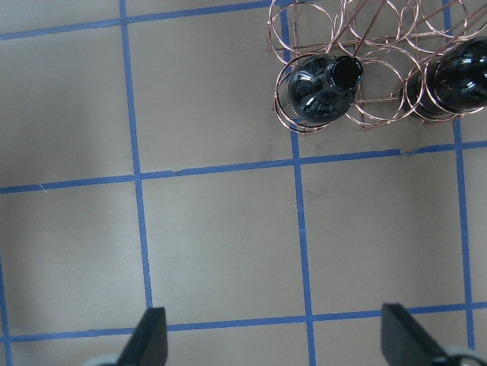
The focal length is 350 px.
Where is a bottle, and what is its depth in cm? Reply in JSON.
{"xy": [316, 89], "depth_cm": 34.3}
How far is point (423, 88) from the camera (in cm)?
41.0
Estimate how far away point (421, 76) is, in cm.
41.0
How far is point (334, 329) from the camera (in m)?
0.535
